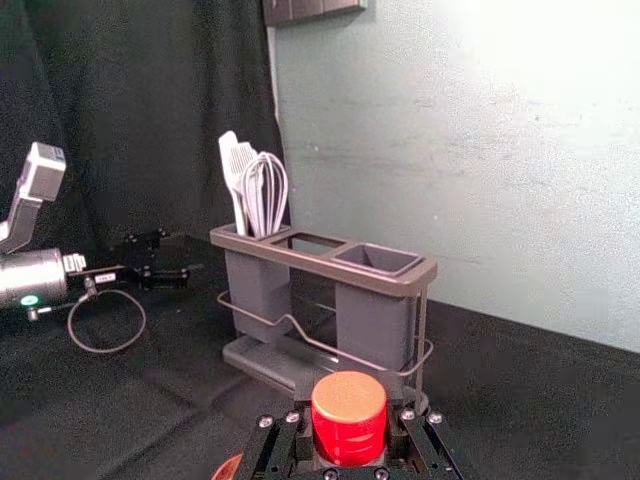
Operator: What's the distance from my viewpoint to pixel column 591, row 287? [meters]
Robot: 0.725 m
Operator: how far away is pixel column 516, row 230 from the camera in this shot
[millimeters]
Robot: 774 mm
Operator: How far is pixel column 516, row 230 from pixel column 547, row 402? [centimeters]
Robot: 45.5 cm
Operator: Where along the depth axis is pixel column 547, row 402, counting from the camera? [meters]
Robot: 0.390 m
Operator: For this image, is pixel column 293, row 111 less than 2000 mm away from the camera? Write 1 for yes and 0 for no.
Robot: 1
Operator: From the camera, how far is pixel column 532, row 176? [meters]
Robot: 0.729 m
